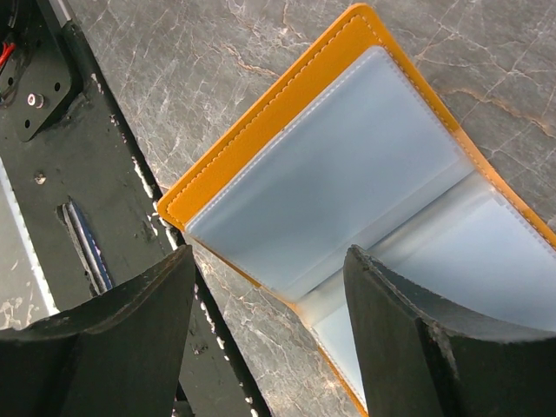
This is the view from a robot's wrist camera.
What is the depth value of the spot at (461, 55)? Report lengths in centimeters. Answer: 15.0cm.
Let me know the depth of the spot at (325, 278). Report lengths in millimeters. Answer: Maybe 164mm.
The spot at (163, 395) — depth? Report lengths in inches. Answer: Estimated at 4.1in.
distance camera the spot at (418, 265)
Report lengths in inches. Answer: About 5.5in.
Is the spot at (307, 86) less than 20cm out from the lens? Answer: yep
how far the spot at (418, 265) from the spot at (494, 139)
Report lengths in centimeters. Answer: About 5.7cm apart.
